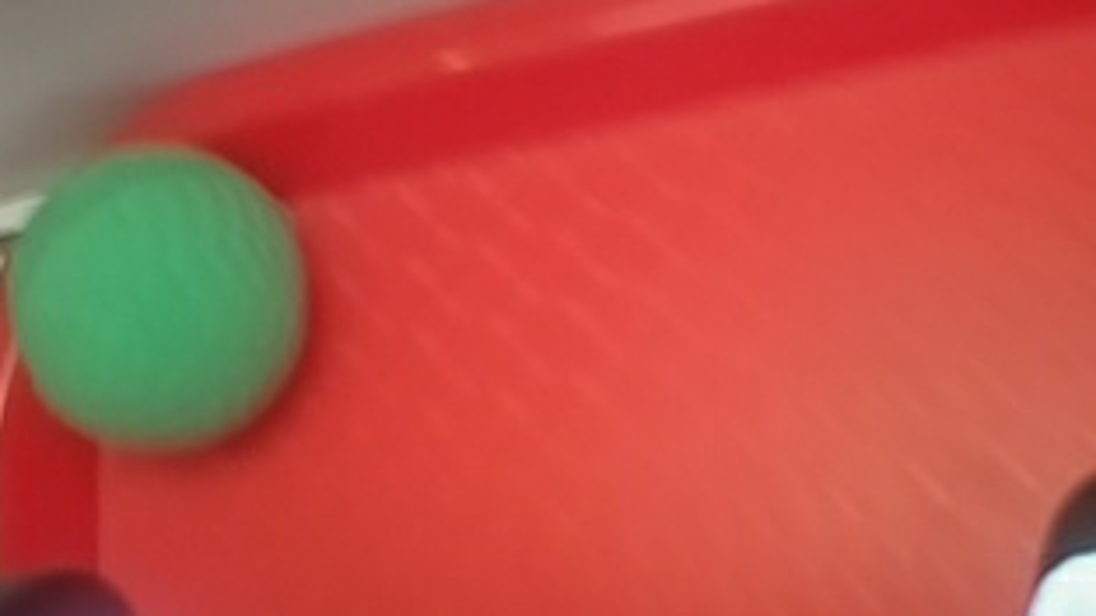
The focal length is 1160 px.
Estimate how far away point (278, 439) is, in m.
0.166
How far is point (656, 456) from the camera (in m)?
0.155
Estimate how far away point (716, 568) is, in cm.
14.9
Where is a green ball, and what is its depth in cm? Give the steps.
Location: (159, 299)
Edge pixels: (147, 147), (169, 451)
Span in the image = √((169 − 147)² + (451 − 147)²) = 305 px
True span ≈ 4.1 cm
Depth = focal length × true span / span in the image = 1160 × 4.1 / 305 = 15.6 cm
